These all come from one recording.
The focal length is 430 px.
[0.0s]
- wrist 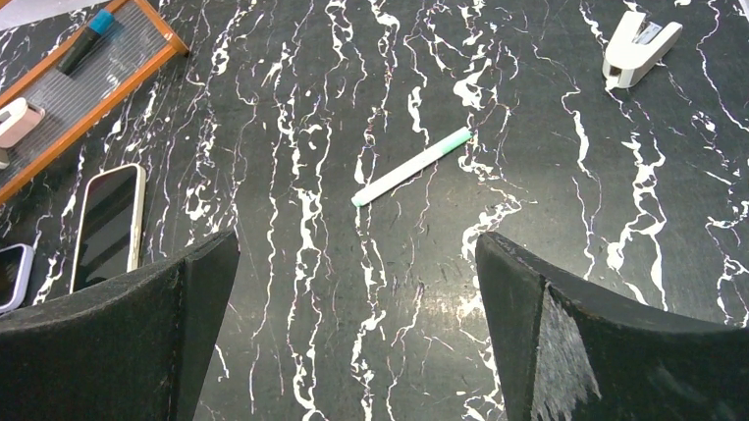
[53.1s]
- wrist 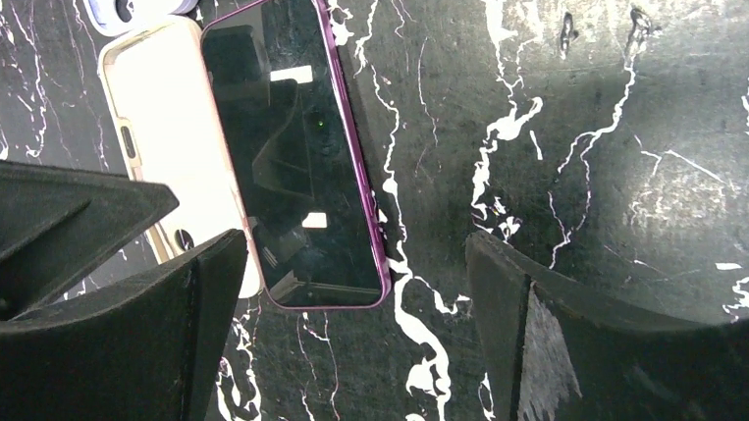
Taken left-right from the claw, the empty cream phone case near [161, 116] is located 11 centimeters to the left.
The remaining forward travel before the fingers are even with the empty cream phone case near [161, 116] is 10 centimeters.
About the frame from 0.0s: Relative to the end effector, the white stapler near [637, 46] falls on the right.
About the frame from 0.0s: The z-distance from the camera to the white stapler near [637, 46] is 35 centimeters.
